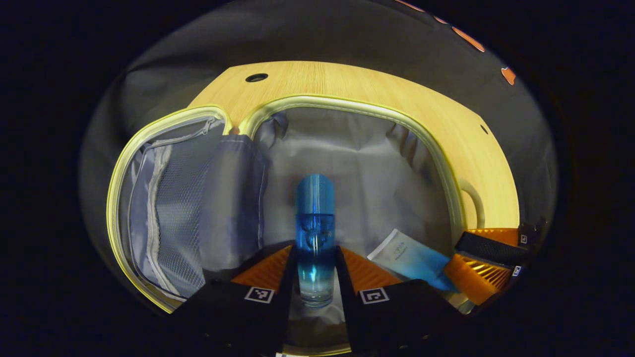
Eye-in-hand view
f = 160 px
Tell me the distance from the viewpoint to the spot at x=448, y=197. In millimetres, please.
124

What is the Euclidean distance between the spot at x=249, y=116 and the wooden table at x=347, y=82, in millimetres?
302

Report the depth value at the wooden table at x=347, y=82. In millimetres, please.
311

Estimate how far from the lens the open suitcase at x=357, y=106 is. In millimetres, please.
163

Between the flat blue-white tube at x=409, y=258 and the spot at x=401, y=73, what's closest to the camera?
flat blue-white tube at x=409, y=258

distance from camera to the spot at x=366, y=208, in millimetres?
175

